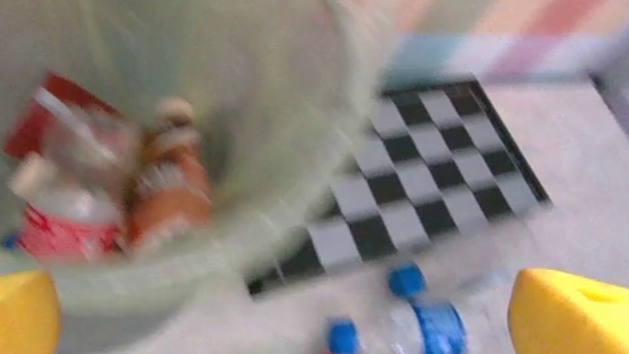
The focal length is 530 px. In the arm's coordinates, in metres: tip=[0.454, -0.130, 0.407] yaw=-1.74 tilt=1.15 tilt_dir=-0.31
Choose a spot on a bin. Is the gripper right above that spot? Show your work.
Bin: pixel (357, 52)
Where the gripper would land: below the image
Gap right in the image: about 0.071 m
Gap up in the image: about 0.161 m
Image right, in the arm's axes = (cos(yaw), sin(yaw)) = (cos(-1.74), sin(-1.74)) = (-0.168, -0.986)
Image up, in the arm's axes = (-sin(yaw), cos(yaw)) = (0.986, -0.168)
Move = gap right * image right + gap up * image up = 0.071 * (-0.168, -0.986) + 0.161 * (0.986, -0.168) = (0.147, -0.097) m
New position = tip + move = (0.454, -0.130) + (0.147, -0.097) = (0.601, -0.227) m
Distance to move = sqrt(0.147^2 + (-0.097)^2) = 0.176 m
Lined up (within 0.02 m)? 0.176 >= 0.02, so no
